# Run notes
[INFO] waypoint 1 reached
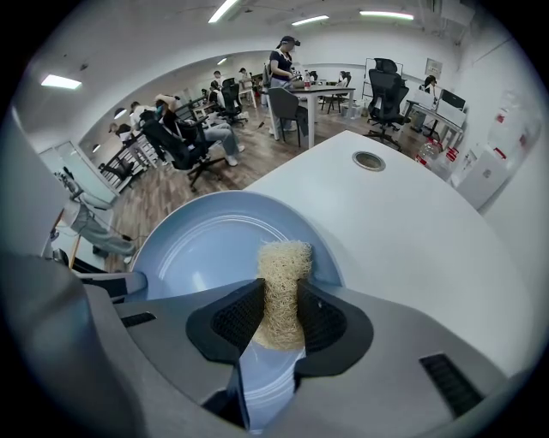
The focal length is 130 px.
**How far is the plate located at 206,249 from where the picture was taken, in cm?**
15.5

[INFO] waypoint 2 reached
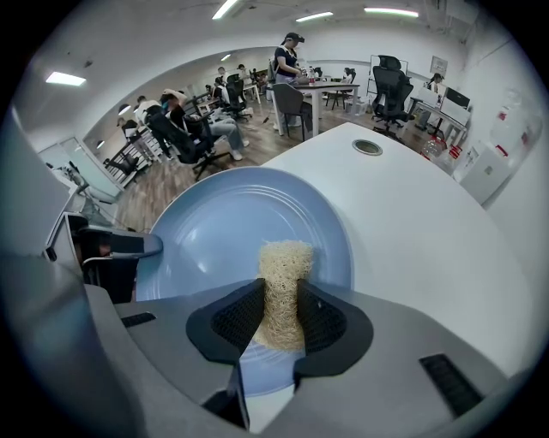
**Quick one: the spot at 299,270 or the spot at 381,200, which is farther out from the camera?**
spot at 381,200

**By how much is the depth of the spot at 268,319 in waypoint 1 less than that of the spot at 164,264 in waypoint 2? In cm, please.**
4.6

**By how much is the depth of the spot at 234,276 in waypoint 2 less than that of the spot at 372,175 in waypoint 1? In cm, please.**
5.3

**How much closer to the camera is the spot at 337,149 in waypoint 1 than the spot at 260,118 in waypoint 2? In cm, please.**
240.8

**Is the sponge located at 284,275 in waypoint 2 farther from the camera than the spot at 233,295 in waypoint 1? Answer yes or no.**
Yes

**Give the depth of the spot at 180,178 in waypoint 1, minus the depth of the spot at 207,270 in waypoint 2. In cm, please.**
163.3

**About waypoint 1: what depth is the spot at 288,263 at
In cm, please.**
10.5

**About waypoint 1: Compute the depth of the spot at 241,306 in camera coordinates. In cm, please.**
6.9

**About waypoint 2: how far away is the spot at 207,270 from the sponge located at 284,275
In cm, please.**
10.2

